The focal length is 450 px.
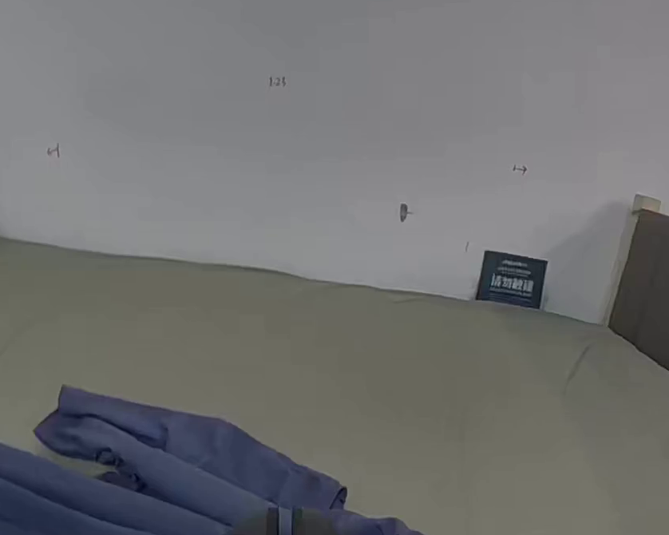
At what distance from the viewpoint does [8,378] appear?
489 millimetres

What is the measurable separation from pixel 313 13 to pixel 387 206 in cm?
51.1

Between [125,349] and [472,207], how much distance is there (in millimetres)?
859

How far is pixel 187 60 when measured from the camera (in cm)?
104.8

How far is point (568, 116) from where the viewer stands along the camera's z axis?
1027 millimetres

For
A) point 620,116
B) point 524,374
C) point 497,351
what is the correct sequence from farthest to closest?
point 620,116
point 497,351
point 524,374

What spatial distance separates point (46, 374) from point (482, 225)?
100.0 cm

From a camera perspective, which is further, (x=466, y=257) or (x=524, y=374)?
(x=466, y=257)

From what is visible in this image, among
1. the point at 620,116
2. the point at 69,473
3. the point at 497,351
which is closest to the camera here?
the point at 69,473

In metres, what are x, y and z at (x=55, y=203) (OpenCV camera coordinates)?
(-0.812, -0.207, 1.162)

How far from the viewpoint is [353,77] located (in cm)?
104.2

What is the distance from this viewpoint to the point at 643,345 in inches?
33.63

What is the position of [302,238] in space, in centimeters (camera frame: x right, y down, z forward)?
(-7.9, -7.5, 115.0)

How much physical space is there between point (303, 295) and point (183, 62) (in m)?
0.671

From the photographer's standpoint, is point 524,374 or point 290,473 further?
point 524,374

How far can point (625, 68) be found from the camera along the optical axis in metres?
0.975

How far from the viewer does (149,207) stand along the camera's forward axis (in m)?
1.150

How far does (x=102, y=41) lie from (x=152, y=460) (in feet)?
3.736

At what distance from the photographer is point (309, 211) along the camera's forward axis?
1.132m

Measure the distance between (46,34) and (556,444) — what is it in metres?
1.526

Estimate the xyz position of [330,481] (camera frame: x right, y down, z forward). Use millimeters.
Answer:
(-1, 208, 410)

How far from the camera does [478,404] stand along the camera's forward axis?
61.2 centimetres

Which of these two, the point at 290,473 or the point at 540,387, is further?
the point at 540,387
